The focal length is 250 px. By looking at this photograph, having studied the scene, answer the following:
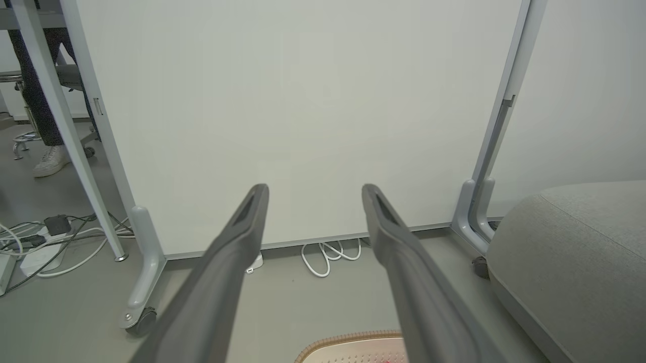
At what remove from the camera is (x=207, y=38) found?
0.49 metres

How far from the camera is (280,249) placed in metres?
0.83

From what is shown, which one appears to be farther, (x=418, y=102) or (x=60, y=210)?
(x=60, y=210)

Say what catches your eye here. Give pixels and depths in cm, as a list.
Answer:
- grey seat [571,262]: 41.6 cm

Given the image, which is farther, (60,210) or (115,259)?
(60,210)

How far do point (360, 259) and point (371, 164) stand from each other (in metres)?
0.32

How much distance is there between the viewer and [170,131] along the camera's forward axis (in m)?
0.55

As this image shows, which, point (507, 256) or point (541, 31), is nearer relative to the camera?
point (507, 256)

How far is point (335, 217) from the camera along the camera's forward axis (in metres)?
0.73

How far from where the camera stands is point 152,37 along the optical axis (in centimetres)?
47.0

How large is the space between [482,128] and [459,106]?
11.6cm

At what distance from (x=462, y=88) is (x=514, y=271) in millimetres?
454

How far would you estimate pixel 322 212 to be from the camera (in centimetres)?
72.0

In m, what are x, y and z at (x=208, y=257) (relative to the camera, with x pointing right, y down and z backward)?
(-0.033, 0.024, -0.071)

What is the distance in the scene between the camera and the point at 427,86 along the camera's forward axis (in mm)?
615

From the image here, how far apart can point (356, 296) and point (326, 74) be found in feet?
1.89

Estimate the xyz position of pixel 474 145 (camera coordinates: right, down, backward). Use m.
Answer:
(0.451, -0.082, -0.721)

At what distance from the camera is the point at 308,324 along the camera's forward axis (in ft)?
1.95
